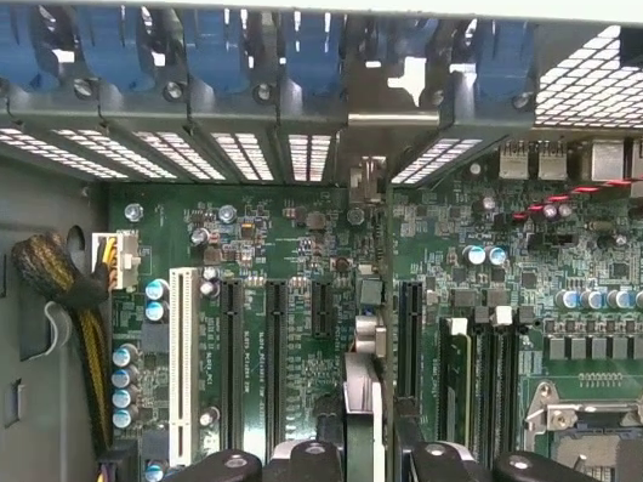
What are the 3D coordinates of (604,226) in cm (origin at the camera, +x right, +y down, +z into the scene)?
(13.6, -0.7, 22.4)

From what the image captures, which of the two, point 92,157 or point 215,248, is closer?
point 92,157

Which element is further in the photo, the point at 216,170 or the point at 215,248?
the point at 215,248

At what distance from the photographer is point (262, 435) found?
216 millimetres

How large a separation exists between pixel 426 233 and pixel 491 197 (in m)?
0.04

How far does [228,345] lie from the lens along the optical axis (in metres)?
0.21

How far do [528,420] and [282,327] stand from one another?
0.12 metres

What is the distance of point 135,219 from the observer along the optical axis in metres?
0.22

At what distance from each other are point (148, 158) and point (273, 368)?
107 mm

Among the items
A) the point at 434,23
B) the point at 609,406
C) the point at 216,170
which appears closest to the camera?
the point at 434,23

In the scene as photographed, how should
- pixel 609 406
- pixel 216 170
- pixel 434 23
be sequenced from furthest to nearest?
pixel 609 406, pixel 216 170, pixel 434 23

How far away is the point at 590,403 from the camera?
220 mm

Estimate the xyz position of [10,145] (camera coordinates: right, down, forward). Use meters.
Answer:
(-0.085, -0.026, 0.134)

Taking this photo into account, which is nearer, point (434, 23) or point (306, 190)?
point (434, 23)

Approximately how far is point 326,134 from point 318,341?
11.8 cm

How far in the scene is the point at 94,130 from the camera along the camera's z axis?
0.407 feet

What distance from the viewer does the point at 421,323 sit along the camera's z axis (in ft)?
0.70

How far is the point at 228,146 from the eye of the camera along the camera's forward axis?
0.14 metres

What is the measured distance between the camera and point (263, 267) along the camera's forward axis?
0.719 ft

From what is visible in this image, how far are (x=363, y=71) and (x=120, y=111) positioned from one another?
0.06 m

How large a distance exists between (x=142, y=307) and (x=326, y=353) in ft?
0.28

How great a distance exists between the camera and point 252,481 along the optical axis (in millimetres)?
97

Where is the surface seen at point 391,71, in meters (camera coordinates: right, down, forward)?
(0.016, -0.040, 0.113)
